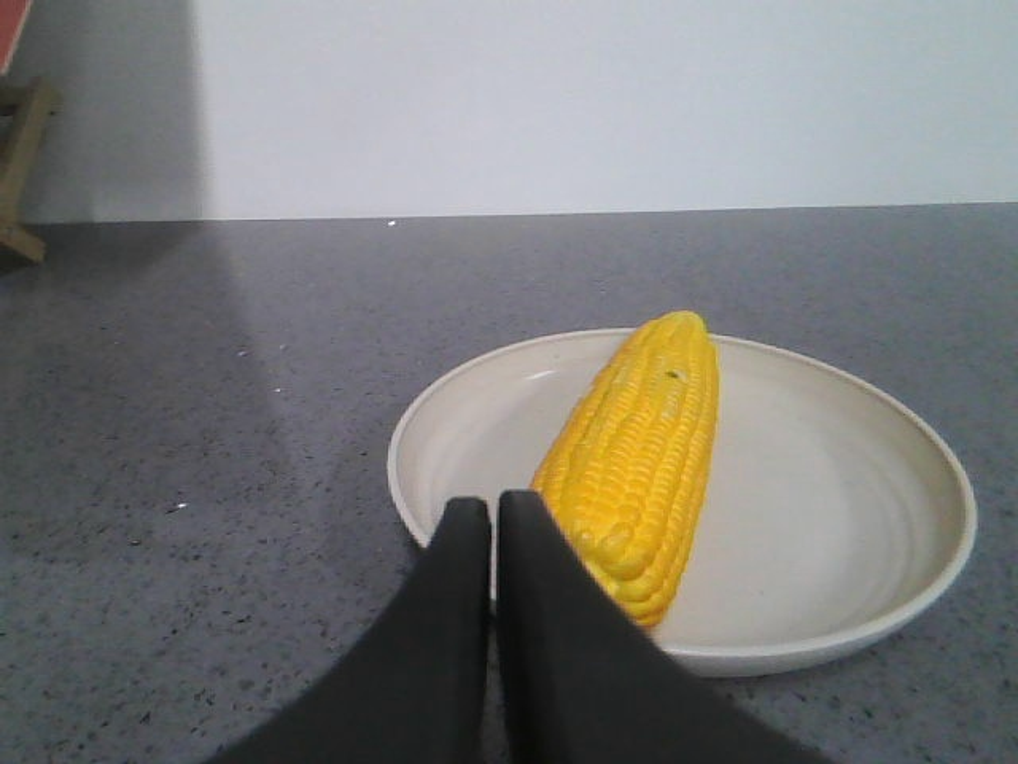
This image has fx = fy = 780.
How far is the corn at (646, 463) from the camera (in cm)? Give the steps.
Actual span: about 5.0 cm
Endpoints: (557, 439), (707, 480)
Span in the image = sqrt((707 - 557)^2 + (480 - 439)^2) = 156 px
Distance from the camera = focal length * actual span / span in the image = 780 * 5.0 / 156 = 25.0 cm
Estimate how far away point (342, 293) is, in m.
0.503
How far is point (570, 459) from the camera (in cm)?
24.4
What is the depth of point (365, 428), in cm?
35.0
